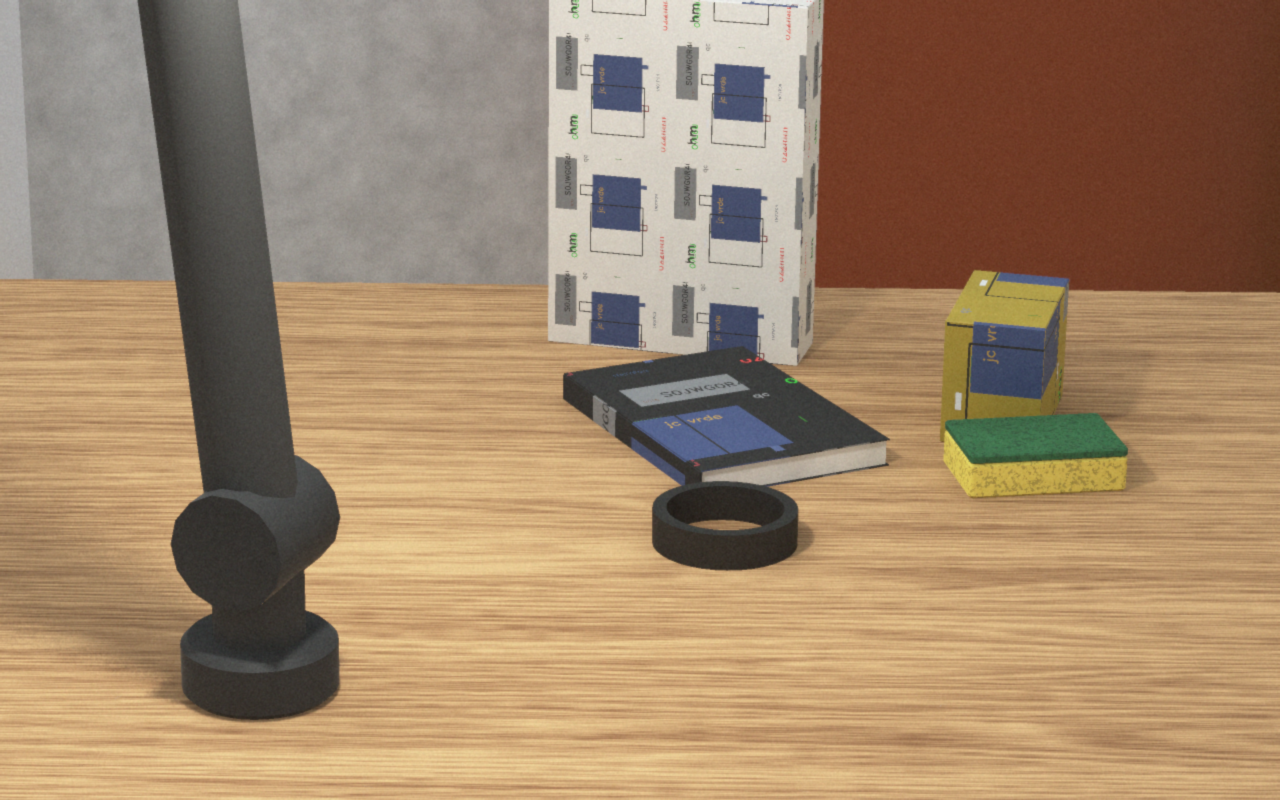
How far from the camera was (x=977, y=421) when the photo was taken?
223.8 cm

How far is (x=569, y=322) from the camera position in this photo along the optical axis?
8.105ft

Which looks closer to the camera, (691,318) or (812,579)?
(812,579)

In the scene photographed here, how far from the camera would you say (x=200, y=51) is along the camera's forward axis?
1.75 m

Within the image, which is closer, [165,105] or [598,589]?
[165,105]

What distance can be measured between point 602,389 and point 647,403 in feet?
0.14

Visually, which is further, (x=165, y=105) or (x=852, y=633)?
(x=852, y=633)

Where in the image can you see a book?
(724,419)

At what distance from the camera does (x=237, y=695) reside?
1.85m

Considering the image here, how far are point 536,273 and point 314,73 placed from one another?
0.47m

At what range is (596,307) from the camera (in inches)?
96.87

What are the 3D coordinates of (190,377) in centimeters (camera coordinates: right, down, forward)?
(-25.0, -1.3, 182.1)

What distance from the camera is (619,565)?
2073 millimetres

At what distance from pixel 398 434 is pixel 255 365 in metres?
0.48

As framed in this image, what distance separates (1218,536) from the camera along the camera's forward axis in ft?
6.99

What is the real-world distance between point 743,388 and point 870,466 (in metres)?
0.13

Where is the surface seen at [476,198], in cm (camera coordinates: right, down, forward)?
(-24.9, -30.7, 499.1)

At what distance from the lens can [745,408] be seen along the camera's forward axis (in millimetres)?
2290
